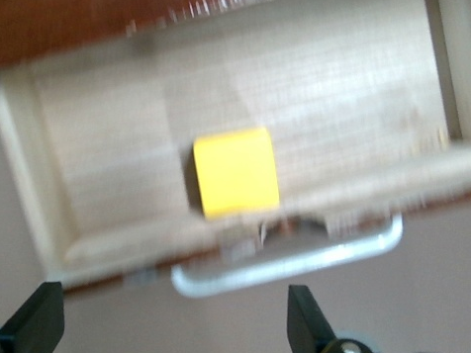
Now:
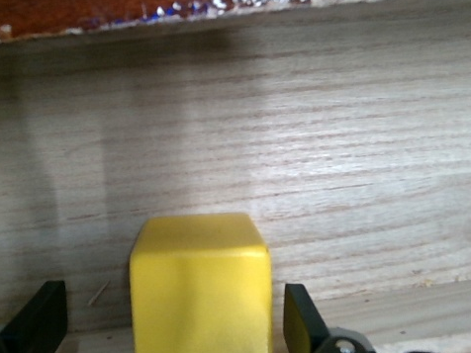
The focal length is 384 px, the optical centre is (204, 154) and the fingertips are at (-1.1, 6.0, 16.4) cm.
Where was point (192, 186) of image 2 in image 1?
[221, 116]
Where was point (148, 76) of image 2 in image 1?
[187, 52]
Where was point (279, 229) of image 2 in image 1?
[279, 137]
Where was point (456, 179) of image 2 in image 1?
[389, 89]
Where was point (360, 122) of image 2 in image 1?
[321, 60]
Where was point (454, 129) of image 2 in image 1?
[383, 56]
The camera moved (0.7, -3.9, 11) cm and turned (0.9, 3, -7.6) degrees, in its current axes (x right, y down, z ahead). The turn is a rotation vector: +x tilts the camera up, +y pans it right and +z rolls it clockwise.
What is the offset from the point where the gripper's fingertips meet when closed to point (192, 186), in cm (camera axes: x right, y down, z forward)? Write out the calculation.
In image 1: (221, 116)
Lens distortion: small
With the camera's turn undone = (221, 116) rotated by (-0.9, -3, 7.6) degrees = (205, 123)
Disparity in y = 123 - 186 = -63 px
Pixels from centre = 123 - 154 = -31 px
Depth = (focal length × move down - pixels from centre × move ahead) / disparity = (384 × (-3.9) - (-31) × 11) / (-63) = (-1497.6 - (-341)) / (-63) = -1156.6 / (-63) = 18.4 cm
Right of the camera = (x - centre x) × depth / focal length = (192 - 204) × 18.4 / 384 = -0.6 cm
Down from the camera = (y - centre y) × depth / focal length = (186 - 154) × 18.4 / 384 = 1.5 cm
From the fingertips = (right, down, depth) - fingertips = (-0.6, 1.5, 18.4) - (-1.1, 6.0, 16.4) = (0.5, -4.5, 2.0) cm
Would the fingertips close on that exact spot? no
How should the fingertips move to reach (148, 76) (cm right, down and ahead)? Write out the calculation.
In image 1: (187, 52)
Lens distortion: small
With the camera's turn undone = (187, 52) rotated by (-0.9, -3, 7.6) degrees = (180, 55)
Disparity in x = 180 - 148 = 32 px
Pixels from centre = 180 - 204 = -24 px
Depth = (focal length × move right - pixels from centre × move ahead) / disparity = (384 × 0.7 - (-24) × 11) / 32 = (268.8 - (-264)) / 32 = 532.8 / 32 = 16.6 cm
Right of the camera = (x - centre x) × depth / focal length = (148 - 204) × 16.6 / 384 = -2.4 cm
Down from the camera = (y - centre y) × depth / focal length = (76 - 154) × 16.6 / 384 = -3.4 cm
From the fingertips = (right, down, depth) - fingertips = (-2.4, -3.4, 16.6) - (-1.1, 6.0, 16.4) = (-1.3, -9.4, 0.2) cm
Would the fingertips close on that exact spot? no
